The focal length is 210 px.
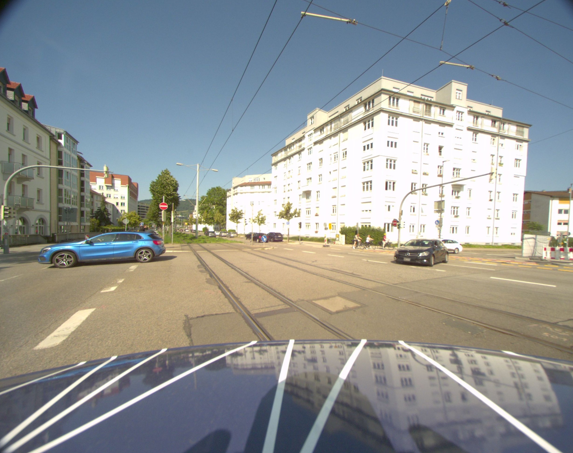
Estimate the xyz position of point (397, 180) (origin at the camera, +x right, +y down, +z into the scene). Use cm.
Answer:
(1475, -604, 2794)

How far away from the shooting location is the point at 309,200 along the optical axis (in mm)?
42945

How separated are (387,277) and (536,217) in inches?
3223

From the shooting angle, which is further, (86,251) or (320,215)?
(320,215)

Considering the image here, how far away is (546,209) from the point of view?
54.5m

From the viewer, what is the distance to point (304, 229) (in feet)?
144

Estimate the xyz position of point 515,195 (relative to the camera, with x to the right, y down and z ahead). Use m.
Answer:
(38.15, -5.15, 34.37)

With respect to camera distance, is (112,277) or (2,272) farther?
(2,272)

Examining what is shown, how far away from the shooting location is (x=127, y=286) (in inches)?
255

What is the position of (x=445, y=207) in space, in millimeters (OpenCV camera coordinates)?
(22923, -2721, 30042)

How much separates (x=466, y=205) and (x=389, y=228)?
13.8 m

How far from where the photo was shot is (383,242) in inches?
896

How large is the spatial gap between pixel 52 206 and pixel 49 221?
2.19 meters

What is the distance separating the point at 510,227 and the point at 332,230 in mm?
28858

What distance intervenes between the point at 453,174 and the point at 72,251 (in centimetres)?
4021

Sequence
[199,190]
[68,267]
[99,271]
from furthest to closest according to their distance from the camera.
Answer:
[199,190] → [68,267] → [99,271]

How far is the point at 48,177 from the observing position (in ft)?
97.9

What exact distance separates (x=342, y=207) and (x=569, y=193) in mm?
73504

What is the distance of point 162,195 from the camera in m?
28.9

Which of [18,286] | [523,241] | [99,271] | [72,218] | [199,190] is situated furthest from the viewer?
[199,190]

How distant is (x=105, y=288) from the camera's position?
6294 mm

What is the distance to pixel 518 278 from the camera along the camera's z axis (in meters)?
8.61

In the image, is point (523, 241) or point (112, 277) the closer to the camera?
point (112, 277)
